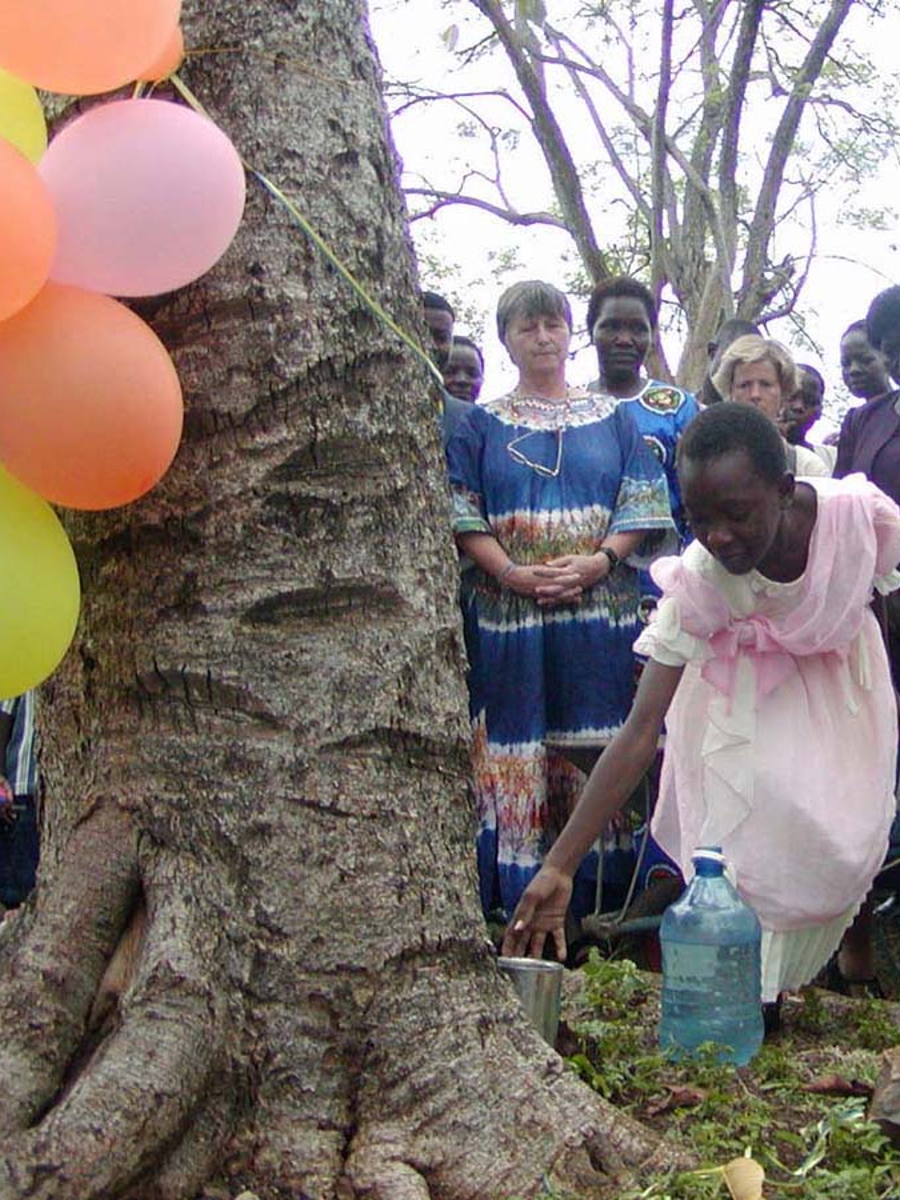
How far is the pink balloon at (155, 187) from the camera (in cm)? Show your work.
Opposite edges: (39, 174), (245, 174)
Physical size ≈ 29.3 cm
Apparent size = 245 - 39 = 206 px
Focal length ≈ 1540 px
Distance from the camera = focal length * physical size / apparent size = 1540 * 29.3 / 206 = 219.0 cm
